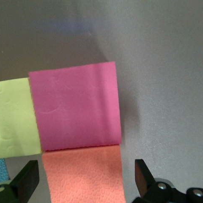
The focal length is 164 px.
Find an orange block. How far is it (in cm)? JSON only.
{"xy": [84, 173], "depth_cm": 12.2}
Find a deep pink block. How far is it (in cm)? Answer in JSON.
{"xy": [75, 106], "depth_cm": 11.4}
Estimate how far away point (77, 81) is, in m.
0.111
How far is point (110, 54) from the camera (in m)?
0.166
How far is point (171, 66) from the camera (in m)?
0.166
